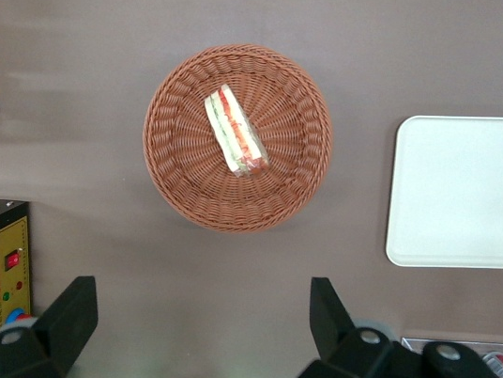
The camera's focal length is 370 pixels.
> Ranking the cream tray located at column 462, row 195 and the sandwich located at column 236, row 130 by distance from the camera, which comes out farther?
the cream tray
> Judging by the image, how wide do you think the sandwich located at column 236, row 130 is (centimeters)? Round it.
about 5cm
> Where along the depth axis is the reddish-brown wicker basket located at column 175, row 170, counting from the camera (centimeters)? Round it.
about 61cm
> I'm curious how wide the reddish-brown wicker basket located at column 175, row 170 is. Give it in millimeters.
about 293mm
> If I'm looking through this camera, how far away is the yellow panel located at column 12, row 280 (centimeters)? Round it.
about 60cm
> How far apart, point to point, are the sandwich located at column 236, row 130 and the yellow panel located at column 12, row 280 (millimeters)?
about 450mm
